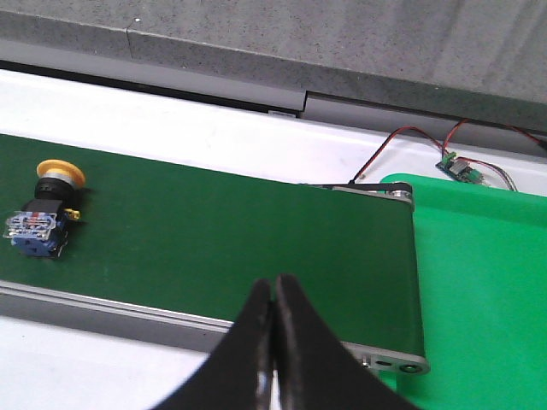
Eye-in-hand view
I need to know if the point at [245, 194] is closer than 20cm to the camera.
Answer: no
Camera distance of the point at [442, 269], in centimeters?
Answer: about 43.4cm
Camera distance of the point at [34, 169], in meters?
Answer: about 0.389m
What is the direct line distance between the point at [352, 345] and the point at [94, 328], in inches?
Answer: about 8.4in
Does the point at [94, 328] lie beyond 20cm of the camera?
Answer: yes
